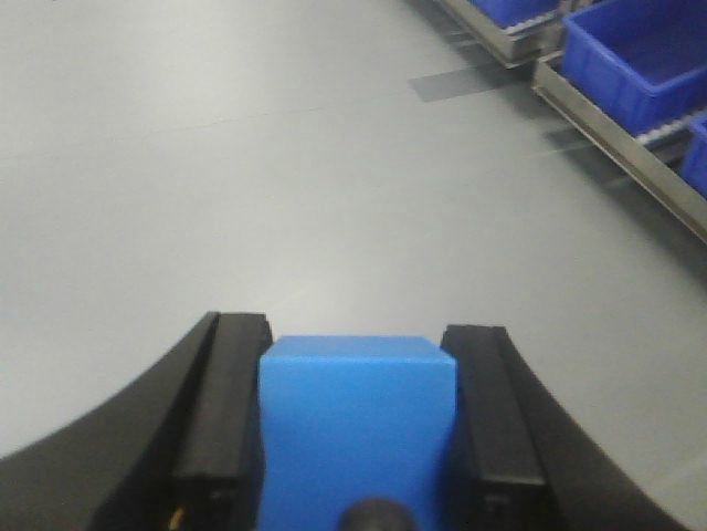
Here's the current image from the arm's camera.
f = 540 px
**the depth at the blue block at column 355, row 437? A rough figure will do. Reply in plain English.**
I'd say 0.1 m.

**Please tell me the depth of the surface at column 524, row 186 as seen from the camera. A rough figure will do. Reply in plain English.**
I'd say 1.5 m.

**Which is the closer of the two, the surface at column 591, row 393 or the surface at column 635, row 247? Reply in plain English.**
The closer one is the surface at column 591, row 393.

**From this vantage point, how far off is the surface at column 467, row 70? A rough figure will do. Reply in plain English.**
Roughly 1.8 m.

